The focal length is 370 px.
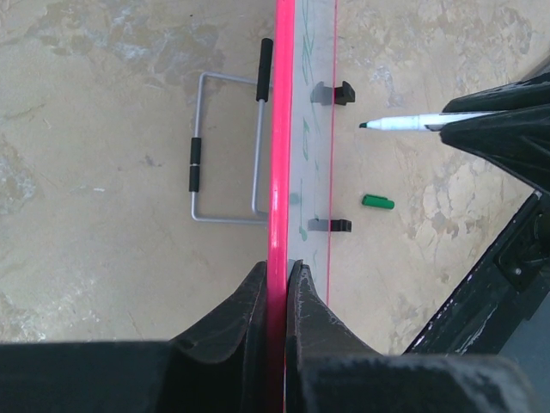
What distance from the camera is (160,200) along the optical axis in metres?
0.373

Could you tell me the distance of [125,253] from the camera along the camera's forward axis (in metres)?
0.363

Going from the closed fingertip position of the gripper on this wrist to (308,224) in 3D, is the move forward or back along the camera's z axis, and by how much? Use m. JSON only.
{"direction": "forward", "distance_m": 0.020}

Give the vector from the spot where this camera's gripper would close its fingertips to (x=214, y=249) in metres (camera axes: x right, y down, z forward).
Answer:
(-0.064, 0.019, 0.239)

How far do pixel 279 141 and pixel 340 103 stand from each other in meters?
0.338

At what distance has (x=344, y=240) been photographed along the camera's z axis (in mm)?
433

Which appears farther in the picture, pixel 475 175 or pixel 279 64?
pixel 475 175

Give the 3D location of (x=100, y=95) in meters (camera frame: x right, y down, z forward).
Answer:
(-0.164, -0.105, 0.361)

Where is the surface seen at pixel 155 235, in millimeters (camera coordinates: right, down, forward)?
(-116, 29, 371)

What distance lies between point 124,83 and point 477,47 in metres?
0.463

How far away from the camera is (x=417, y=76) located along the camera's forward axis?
46.8 cm

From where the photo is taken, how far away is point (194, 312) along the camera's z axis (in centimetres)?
38.0

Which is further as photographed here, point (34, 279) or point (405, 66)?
point (405, 66)

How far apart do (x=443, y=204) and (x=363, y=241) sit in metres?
0.131

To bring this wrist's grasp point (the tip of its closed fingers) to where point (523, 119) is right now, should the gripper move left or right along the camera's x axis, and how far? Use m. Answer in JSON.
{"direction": "right", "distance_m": 0.118}

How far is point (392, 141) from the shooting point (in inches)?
17.92

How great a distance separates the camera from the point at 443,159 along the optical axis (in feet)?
1.567

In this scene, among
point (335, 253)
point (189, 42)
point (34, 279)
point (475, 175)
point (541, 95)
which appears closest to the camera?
point (541, 95)

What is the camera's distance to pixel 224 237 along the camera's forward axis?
39.1 cm

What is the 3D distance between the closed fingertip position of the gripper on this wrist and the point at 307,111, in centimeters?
6.7

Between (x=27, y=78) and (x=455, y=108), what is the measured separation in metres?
0.359

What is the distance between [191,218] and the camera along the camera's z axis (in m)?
0.381

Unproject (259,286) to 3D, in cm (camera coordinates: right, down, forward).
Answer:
(-0.4, 2.5, 11.5)

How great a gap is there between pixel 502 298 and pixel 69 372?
1.912 feet

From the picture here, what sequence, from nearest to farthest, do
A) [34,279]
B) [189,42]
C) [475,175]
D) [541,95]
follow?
[541,95]
[34,279]
[189,42]
[475,175]

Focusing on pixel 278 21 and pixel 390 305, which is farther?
pixel 390 305

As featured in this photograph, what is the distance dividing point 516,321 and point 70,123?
0.606 meters
